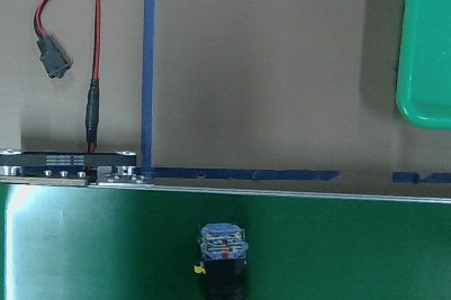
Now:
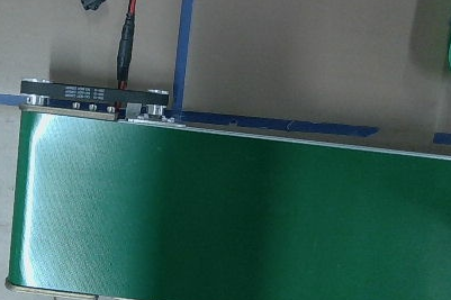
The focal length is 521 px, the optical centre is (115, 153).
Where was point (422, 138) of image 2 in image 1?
[382, 179]
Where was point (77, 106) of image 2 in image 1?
[48, 173]
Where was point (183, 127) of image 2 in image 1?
[153, 187]
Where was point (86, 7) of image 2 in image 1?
[51, 76]
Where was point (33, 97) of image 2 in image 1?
[5, 168]
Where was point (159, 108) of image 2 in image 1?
[128, 168]
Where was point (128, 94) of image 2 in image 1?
[98, 158]
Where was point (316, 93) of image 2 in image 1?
[277, 142]
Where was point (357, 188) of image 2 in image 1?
[321, 233]
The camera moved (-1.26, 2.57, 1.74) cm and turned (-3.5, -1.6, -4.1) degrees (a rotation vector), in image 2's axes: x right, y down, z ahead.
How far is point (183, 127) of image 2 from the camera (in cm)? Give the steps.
Same point in image 1: (153, 187)
Lens distortion: small
With the camera's turn undone = (153, 187) rotated by (3.5, 1.6, 4.1) degrees = (166, 158)
Disparity in y = 158 - 127 = 31 px
Pixels from centre = 158 - 153 = 5 px
Depth = (focal length * move down - pixels from centre * move ahead) / disparity = (521 * 2.57 - 5 * 1.74) / 31 = (1338.97 - 8.7) / 31 = 1330.27 / 31 = 42.9 cm
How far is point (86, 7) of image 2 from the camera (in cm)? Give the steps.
Same point in image 1: (51, 76)
Lens distortion: small
With the camera's turn undone = (51, 76) rotated by (3.5, 1.6, 4.1) degrees = (72, 40)
Disparity in y = 40 - 7 = 33 px
Pixels from centre = 40 - 153 = -113 px
Depth = (focal length * move down - pixels from centre * move ahead) / disparity = (521 * 2.57 - (-113) * 1.74) / 33 = (1338.97 - (-196.62)) / 33 = 1535.59 / 33 = 46.5 cm
